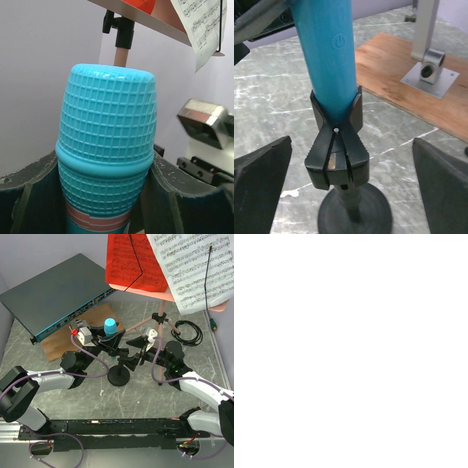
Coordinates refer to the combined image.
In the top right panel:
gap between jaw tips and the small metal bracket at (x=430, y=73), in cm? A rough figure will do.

35

